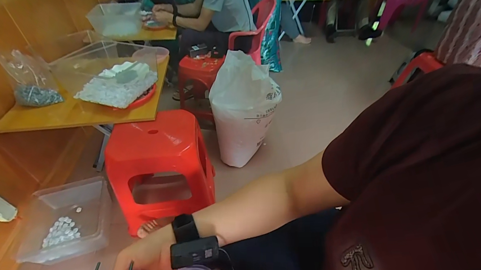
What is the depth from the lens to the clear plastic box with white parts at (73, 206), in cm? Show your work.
Opposite edges: (26, 224), (110, 223)
Physical size across the view ≈ 38.3 cm
Size in pixels = √((110 - 26)² + (224 - 223)²) = 84 px
Focal length ≈ 220 px
Distance = focal length × physical size / size in pixels = 220 × 38.3 / 84 = 100.3 cm
